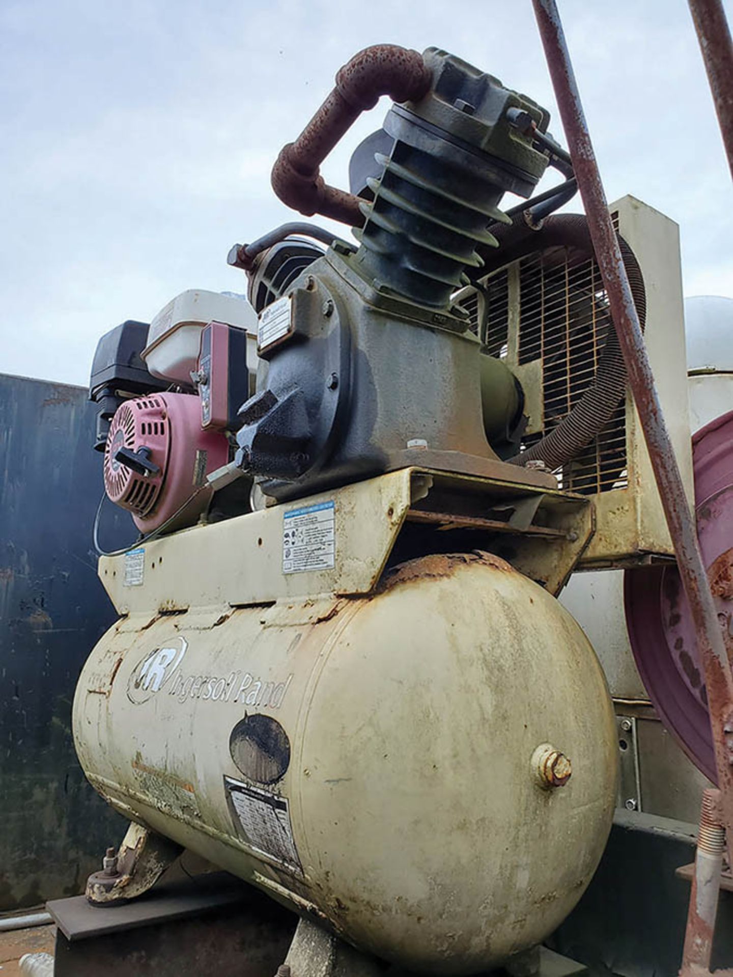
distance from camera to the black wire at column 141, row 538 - 2.5 meters
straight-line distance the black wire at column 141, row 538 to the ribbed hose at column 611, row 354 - 1.1 meters
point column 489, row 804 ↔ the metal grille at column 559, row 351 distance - 0.8 meters
